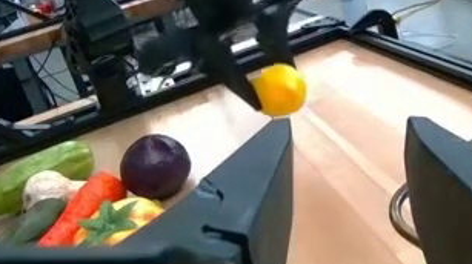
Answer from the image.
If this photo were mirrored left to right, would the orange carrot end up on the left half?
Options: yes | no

no

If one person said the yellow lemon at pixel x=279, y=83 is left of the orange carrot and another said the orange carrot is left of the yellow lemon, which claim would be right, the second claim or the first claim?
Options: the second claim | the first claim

the second claim

